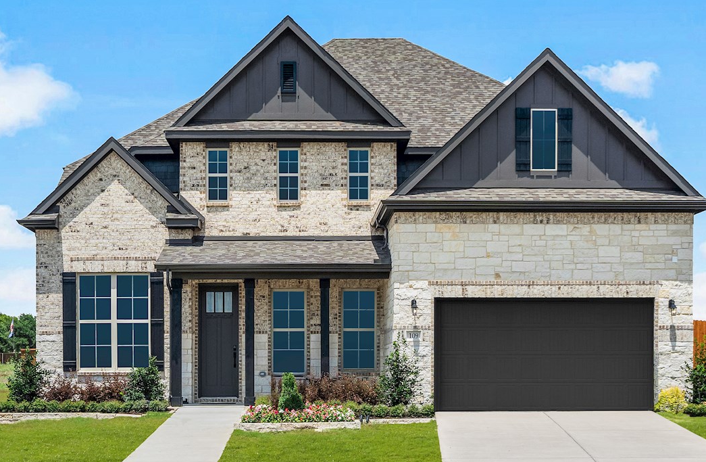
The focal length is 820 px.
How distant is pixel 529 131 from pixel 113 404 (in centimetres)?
1125

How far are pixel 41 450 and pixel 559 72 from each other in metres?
13.4

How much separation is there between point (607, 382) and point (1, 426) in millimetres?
13186

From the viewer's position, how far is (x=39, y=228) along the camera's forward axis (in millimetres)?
20485

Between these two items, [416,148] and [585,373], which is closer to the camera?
[585,373]

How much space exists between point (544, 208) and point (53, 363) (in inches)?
489

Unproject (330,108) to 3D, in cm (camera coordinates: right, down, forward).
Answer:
(-58, -318, 2132)

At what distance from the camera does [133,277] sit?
66.6 ft

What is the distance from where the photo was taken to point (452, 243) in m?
18.1

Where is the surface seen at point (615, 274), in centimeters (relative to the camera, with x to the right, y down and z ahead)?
(580, 96, 1803)

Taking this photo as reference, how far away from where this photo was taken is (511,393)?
1813 cm

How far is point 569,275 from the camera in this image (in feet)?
59.1

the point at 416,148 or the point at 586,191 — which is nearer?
the point at 586,191

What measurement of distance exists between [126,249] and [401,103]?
8.89 meters

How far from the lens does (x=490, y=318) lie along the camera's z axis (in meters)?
18.2

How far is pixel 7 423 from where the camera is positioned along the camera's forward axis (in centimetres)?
1768

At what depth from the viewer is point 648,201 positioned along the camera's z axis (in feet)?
58.8

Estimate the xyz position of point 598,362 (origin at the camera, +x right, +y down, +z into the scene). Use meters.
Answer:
(5.50, 2.94, 18.17)

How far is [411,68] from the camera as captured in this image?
25750 mm

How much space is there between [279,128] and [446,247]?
5.76m
